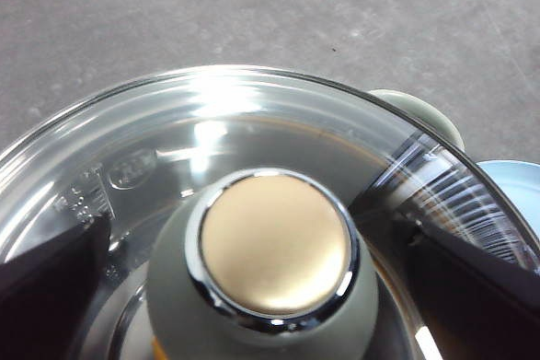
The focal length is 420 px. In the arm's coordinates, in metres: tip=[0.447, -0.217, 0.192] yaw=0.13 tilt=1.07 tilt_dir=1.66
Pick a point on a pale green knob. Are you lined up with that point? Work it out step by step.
Pale green knob: at (269, 272)
Spot straight below the gripper: (252, 223)
Offset right in the picture ≈ 0.003 m
Offset up in the picture ≈ -0.023 m
Picture right, in the arm's axes = (cos(yaw), sin(yaw)) = (cos(0.13), sin(0.13)) = (0.992, 0.130)
Picture up, in the arm's axes = (-sin(yaw), cos(yaw)) = (-0.130, 0.992)
Move = offset right × picture right + offset up × picture up = 0.003 × (0.992, 0.130) + (-0.023) × (-0.130, 0.992) = (0.006, -0.022) m
Goal = tip + move = (0.447, -0.217) + (0.006, -0.022) = (0.453, -0.239) m
Length of the move = √(0.006² + (-0.022)²) = 0.023 m
Lined up (within 0.02 m)? 0.023 ≥ 0.02, so no
